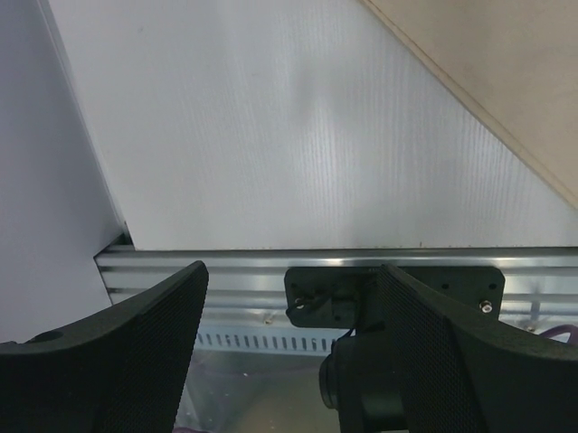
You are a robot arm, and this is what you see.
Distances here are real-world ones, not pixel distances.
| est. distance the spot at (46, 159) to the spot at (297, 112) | 0.235m |
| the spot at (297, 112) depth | 0.280m |
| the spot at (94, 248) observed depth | 0.386m |
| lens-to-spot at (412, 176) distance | 0.285m |
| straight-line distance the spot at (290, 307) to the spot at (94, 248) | 0.224m |
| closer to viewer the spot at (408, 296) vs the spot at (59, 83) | The spot at (408, 296) |
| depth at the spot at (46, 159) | 0.324m |
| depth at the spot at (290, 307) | 0.368m |
